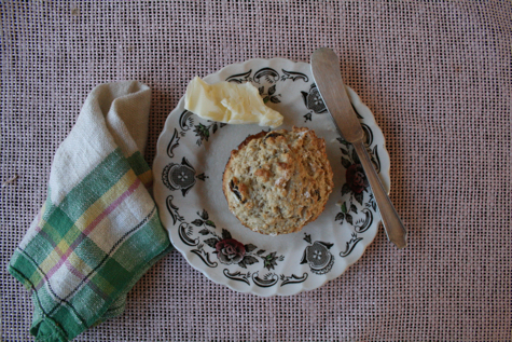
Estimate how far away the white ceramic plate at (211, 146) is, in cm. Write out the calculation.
Endpoints: (270, 59), (270, 296)
Actual span ≈ 17.0 cm
Apparent span = 296 - 59 = 237 px
Focal length ≈ 590 px
Depth = focal length · actual span / apparent span = 590 · 17.0 / 237 = 42.3 cm
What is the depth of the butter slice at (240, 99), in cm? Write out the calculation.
Endpoints: (184, 106), (283, 116)
Actual span ≈ 6.9 cm
Apparent span = √((283 - 184)² + (116 - 106)²) = 100 px
Depth = focal length · actual span / apparent span = 590 · 6.9 / 100 = 40.7 cm
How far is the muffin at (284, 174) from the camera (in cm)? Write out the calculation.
Endpoints: (222, 181), (333, 181)
Actual span ≈ 7.4 cm
Apparent span = 333 - 222 = 111 px
Depth = focal length · actual span / apparent span = 590 · 7.4 / 111 = 39.3 cm
